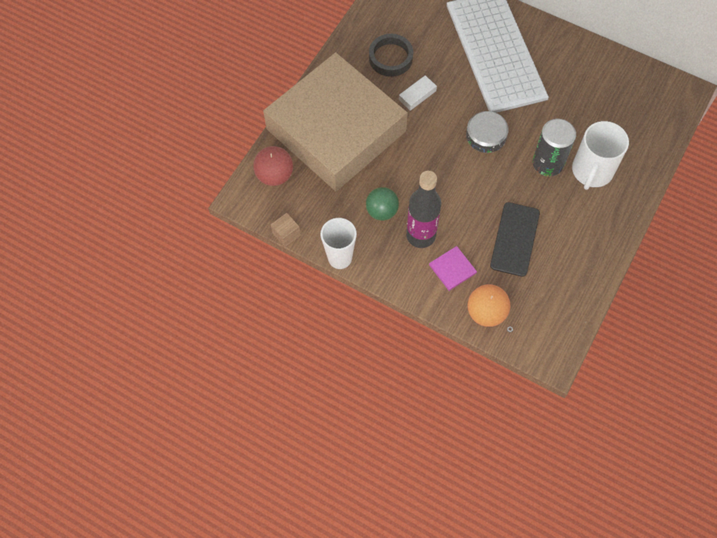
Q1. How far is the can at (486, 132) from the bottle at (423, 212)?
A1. 30cm

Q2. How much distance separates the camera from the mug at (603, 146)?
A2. 185cm

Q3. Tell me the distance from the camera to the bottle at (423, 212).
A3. 166cm

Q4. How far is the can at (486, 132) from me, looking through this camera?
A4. 186cm

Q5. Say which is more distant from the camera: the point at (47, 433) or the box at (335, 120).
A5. The point at (47, 433)

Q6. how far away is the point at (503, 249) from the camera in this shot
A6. 178cm

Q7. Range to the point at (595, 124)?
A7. 178cm

